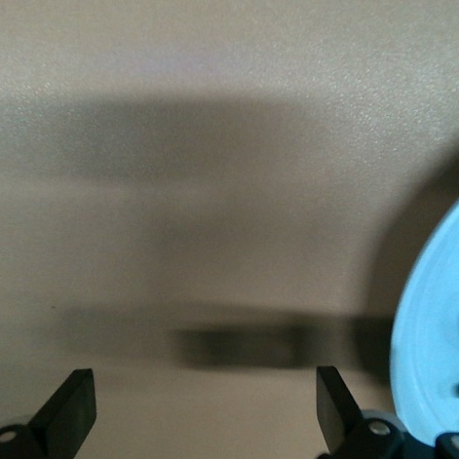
left/right distance from the fingertips to the blue plate at pixel (453, 292)
(Unit: centimeters) Roughly is fine. Leave out the unit. Count right as positive. -> 10
I want to point straight at the blue plate at pixel (453, 292). In my camera view, up or down? -> up
Tell me the distance from the camera to the blue plate at pixel (453, 292). (Unit: centimeters) Roughly is fine. Leave out the unit. -> 15
